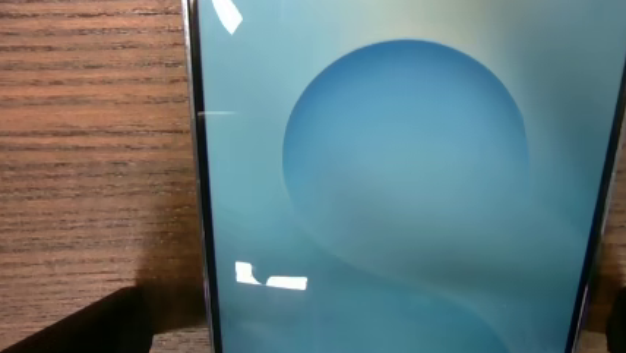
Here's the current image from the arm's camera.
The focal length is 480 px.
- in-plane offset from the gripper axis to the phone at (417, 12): right: 6 mm; up: 57 mm
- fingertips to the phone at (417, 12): 58 mm
